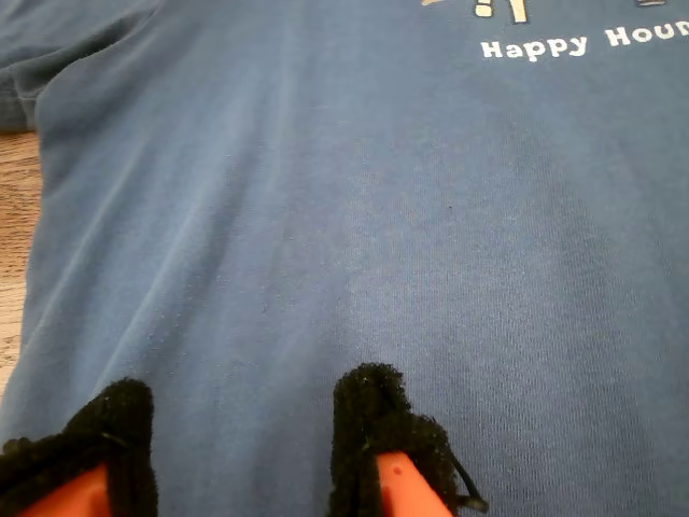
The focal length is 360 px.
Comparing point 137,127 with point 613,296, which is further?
point 137,127

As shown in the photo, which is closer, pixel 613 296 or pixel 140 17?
pixel 613 296

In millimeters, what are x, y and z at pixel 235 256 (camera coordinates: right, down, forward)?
(-29, 0, 132)

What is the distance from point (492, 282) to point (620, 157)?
5.9cm

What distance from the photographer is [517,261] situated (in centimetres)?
11.1

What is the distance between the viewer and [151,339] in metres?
0.124

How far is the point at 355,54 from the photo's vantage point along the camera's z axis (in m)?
0.157

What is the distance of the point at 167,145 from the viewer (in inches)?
6.39

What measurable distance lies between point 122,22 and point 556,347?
0.822ft

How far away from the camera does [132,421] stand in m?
0.085

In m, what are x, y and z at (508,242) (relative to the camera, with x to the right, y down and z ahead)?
(0.060, -0.005, 0.114)

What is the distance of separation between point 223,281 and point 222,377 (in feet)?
0.107

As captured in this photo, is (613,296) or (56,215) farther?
(56,215)

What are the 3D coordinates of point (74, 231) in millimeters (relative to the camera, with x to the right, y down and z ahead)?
(-102, -11, 156)

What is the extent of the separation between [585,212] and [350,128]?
3.32 inches

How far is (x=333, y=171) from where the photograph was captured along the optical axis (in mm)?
138

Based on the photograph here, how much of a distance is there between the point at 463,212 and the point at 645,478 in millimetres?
83

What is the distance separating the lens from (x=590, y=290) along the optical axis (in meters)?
0.104

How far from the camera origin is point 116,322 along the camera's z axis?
5.26 inches

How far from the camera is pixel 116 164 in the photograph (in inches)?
6.47

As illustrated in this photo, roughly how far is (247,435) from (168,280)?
6.0cm
